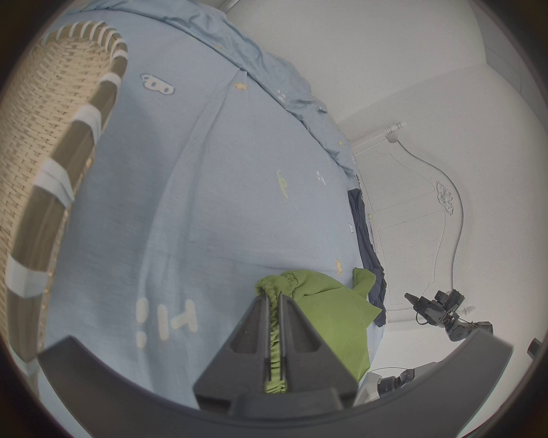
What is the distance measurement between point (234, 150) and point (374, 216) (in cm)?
105.0

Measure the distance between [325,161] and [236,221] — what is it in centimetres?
47.4

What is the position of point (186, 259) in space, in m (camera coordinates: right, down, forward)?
(-0.068, 0.032, 0.103)

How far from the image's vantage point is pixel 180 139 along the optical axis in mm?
125

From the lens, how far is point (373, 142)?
39.86 inches

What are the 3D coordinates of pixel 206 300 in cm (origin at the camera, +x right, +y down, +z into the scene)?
(-5.4, 6.5, 10.4)

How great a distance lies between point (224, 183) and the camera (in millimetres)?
153

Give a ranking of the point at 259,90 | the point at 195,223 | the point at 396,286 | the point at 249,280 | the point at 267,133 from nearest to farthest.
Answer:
the point at 195,223
the point at 249,280
the point at 267,133
the point at 259,90
the point at 396,286

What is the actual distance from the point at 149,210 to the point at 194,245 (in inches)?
1.77

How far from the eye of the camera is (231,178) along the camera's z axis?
0.163m

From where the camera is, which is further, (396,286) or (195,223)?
(396,286)

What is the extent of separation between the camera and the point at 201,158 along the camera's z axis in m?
0.139

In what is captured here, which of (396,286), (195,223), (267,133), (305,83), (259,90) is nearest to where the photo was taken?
(195,223)

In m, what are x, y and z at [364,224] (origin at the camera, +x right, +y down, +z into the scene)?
(0.396, 0.024, 0.586)

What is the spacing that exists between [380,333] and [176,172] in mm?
966

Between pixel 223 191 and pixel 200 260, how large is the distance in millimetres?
74

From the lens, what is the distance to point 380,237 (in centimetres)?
84.6

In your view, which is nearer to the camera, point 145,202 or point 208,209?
point 145,202

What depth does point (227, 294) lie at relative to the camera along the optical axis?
119 millimetres

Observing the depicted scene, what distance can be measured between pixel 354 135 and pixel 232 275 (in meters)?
1.656

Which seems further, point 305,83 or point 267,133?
point 305,83

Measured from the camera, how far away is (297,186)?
277mm

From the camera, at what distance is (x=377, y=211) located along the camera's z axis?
2.963 ft
